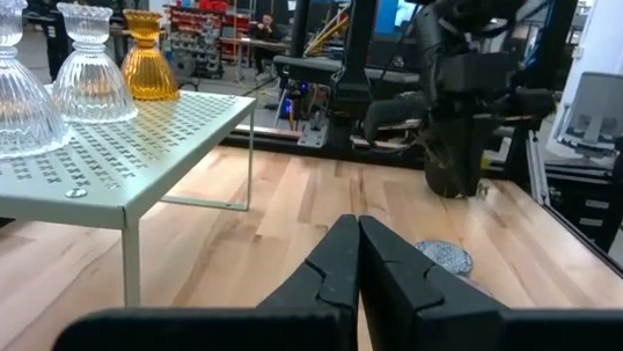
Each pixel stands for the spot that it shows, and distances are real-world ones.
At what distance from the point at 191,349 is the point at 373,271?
0.176 feet

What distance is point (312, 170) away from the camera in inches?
21.29

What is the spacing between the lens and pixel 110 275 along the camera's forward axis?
31.7 cm

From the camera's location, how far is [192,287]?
31.4 cm

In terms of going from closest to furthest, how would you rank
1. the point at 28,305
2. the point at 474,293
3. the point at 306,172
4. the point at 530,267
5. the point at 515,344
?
the point at 515,344
the point at 474,293
the point at 28,305
the point at 530,267
the point at 306,172

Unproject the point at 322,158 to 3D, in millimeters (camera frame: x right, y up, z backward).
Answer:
(18, 28, -596)

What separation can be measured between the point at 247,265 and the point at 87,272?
0.429 feet

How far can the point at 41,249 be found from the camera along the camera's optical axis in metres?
0.337

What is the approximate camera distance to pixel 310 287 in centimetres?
6.5

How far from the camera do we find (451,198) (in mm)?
507

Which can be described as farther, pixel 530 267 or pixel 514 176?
pixel 514 176

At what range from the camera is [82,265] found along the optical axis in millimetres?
324

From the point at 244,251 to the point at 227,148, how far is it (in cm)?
25.9

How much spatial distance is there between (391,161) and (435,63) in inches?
10.14

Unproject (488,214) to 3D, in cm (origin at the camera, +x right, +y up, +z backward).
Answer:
(22.5, -5.0, -47.1)

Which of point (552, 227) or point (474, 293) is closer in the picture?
point (474, 293)

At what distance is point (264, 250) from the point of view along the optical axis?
1.203 ft

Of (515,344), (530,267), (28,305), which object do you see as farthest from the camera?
(530,267)

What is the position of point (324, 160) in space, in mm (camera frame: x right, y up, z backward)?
(21, 23, -582)

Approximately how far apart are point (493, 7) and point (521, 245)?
26.1cm

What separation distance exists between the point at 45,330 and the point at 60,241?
0.107 m

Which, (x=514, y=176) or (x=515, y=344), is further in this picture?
(x=514, y=176)

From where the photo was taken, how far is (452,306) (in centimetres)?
5.8
